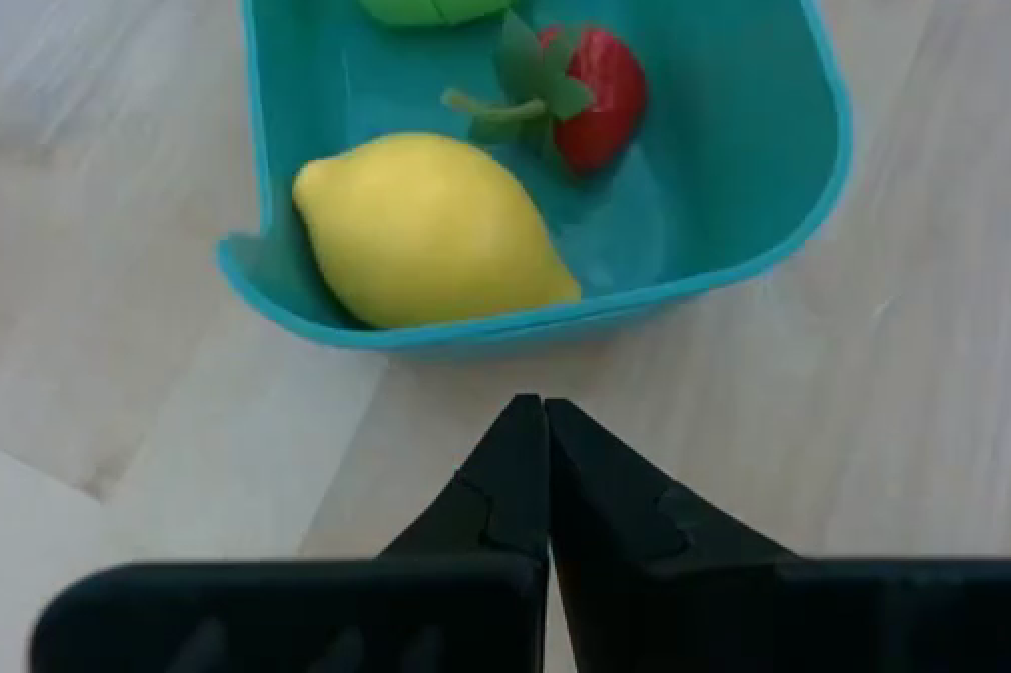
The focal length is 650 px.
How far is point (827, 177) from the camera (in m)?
0.11
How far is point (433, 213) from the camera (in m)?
0.12
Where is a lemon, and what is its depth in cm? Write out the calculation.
Location: (433, 249)
Edges: (313, 246), (534, 209)
Apparent size = √((534 − 313)² + (246 − 209)²) = 224 px
Real size ≈ 4.5 cm
Distance from the camera = focal length × real size ÷ apparent size = 650 × 4.5 ÷ 224 = 13.1 cm
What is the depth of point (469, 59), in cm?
17.4
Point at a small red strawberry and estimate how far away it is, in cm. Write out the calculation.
Location: (571, 79)
Edges: (531, 142), (568, 32)
Apparent size = √((568 − 531)² + (142 − 32)²) = 116 px
Real size ≈ 2.7 cm
Distance from the camera = focal length × real size ÷ apparent size = 650 × 2.7 ÷ 116 = 15.1 cm
